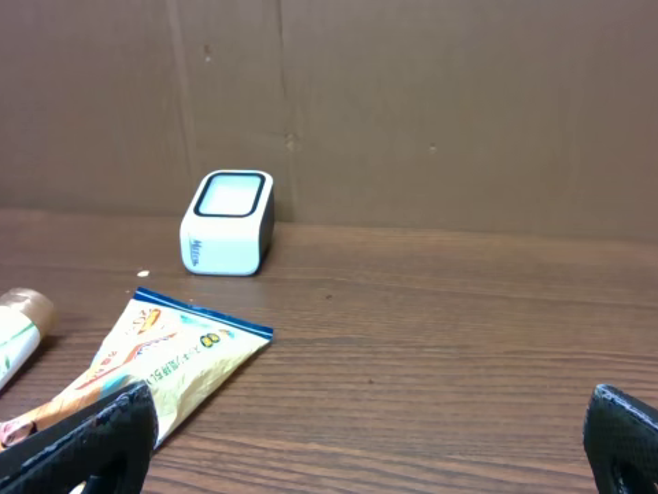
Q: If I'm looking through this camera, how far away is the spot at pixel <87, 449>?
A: 7.6 cm
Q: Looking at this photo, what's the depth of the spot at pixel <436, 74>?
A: 54.5 cm
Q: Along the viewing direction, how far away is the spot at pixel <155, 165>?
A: 67.2 cm
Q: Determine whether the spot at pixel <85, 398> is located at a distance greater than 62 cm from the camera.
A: Nope
